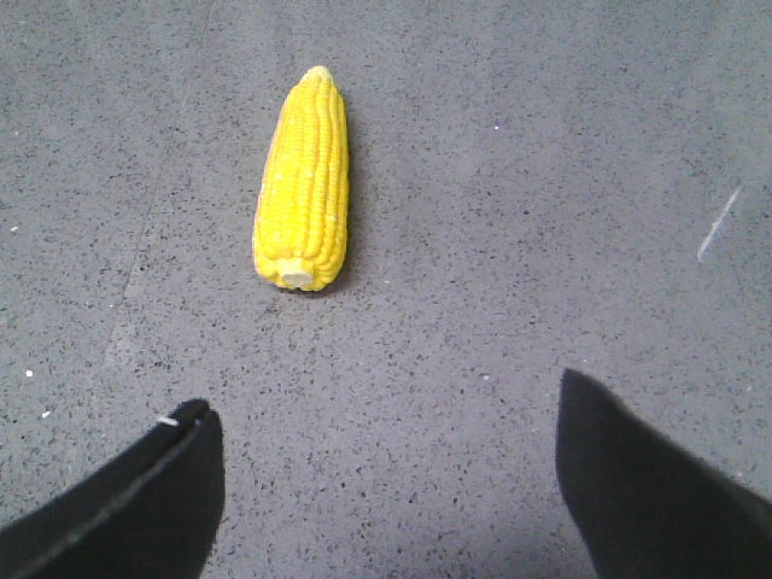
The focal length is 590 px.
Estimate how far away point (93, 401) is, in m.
0.299
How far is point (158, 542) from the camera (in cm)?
8.8
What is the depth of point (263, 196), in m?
0.336
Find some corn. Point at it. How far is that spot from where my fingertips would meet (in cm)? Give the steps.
Where the fingertips would meet: at (397, 438), depth ≈ 11.7 cm
Corn: at (303, 181), depth ≈ 33.0 cm
Forward = object depth - fingertip depth = 33.0 - 11.7 = 21.3 cm
Right of the fingertips ≈ -4.7 cm
Down from the fingertips ≈ -8.4 cm
Straight-line distance = √(forward² + right² + down²) = √(21.3² + (-4.7)² + (-8.4)²) = 23.4 cm
